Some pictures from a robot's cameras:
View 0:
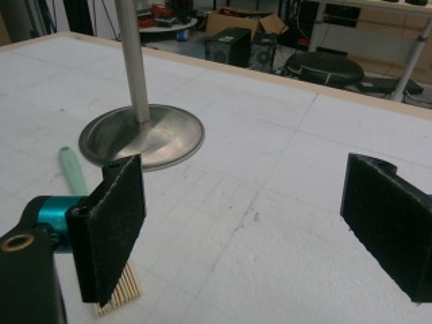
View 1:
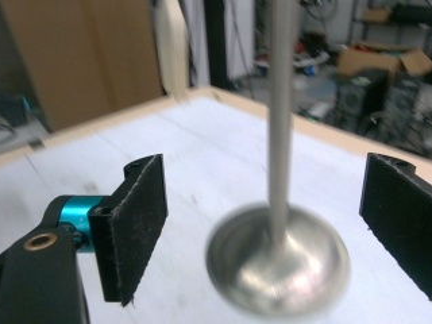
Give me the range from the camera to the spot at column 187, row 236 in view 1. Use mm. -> 339
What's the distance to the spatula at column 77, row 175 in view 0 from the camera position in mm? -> 289
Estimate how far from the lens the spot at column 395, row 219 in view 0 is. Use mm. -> 78
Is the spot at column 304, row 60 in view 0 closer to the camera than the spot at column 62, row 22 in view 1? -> Yes.
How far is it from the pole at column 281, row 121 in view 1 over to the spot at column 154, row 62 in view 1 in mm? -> 2022
